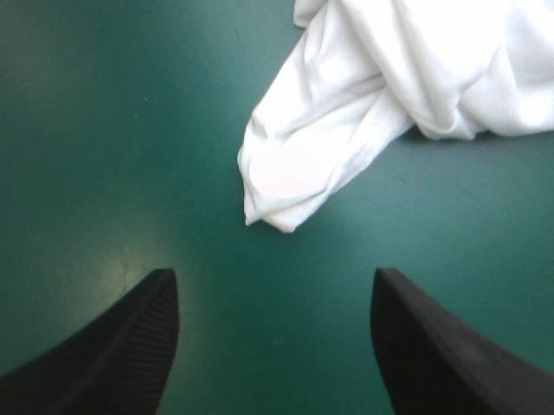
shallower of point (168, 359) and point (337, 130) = point (168, 359)
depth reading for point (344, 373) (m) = 0.279
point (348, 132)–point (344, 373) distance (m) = 0.156
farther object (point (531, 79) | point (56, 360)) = point (531, 79)
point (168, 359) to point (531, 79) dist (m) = 0.265
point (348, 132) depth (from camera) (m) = 0.270
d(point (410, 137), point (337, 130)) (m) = 0.048
